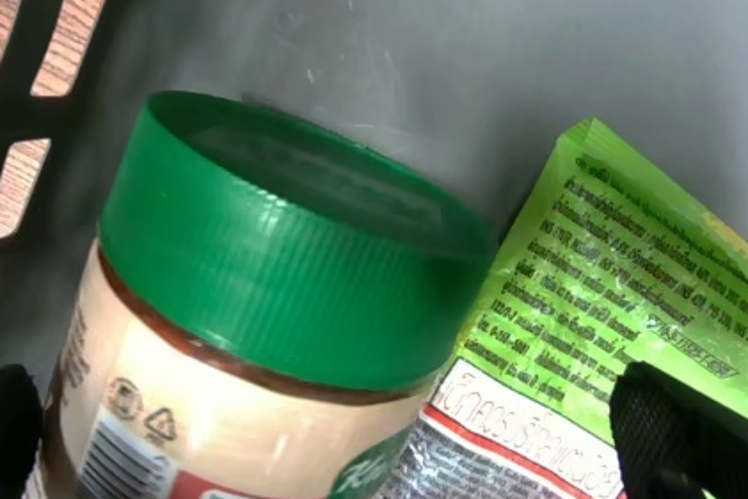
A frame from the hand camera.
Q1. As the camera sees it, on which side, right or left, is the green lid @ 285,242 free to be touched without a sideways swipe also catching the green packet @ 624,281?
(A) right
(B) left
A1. B

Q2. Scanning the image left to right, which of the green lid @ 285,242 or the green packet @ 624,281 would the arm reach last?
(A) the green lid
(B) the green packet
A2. B

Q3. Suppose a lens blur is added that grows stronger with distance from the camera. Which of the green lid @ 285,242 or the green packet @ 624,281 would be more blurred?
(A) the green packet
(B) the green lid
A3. A

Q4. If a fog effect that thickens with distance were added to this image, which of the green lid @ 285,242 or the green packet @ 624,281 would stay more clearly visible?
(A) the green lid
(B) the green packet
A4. A

